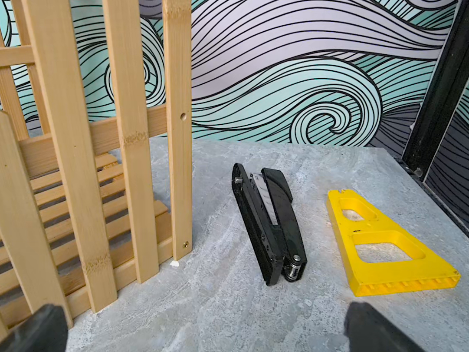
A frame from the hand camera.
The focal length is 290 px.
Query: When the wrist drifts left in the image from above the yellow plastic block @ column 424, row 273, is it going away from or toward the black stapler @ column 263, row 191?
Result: toward
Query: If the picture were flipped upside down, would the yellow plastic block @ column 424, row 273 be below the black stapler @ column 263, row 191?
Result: no
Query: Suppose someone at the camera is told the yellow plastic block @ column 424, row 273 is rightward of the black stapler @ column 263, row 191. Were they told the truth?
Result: yes
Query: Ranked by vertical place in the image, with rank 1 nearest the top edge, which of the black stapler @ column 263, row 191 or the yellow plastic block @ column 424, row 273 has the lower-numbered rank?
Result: the black stapler
